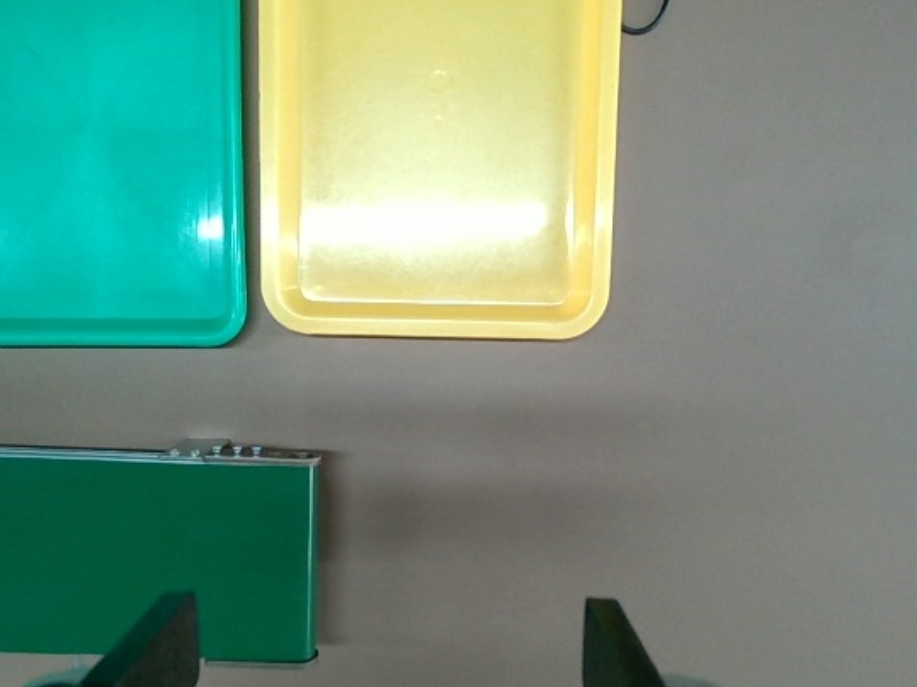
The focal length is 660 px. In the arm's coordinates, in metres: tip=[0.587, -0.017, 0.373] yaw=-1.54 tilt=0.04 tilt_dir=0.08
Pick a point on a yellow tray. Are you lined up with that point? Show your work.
Yellow tray: pixel (441, 94)
Where the gripper would land: (423, 413)
Offset right in the image: about 0.018 m
Offset up in the image: about 0.251 m
Image right, in the arm's axes = (cos(yaw), sin(yaw)) = (cos(-1.54), sin(-1.54)) = (0.031, -1.000)
Image up, in the arm's axes = (-sin(yaw), cos(yaw)) = (1.000, 0.031)
Move = offset right * image right + offset up * image up = 0.018 * (0.031, -1.000) + 0.251 * (1.000, 0.031) = (0.252, -0.010) m
Goal = tip + move = (0.587, -0.017) + (0.252, -0.010) = (0.839, -0.027) m
Length of the move = sqrt(0.252^2 + (-0.010)^2) = 0.252 m
Lined up (within 0.02 m)? 0.252 >= 0.02, so no
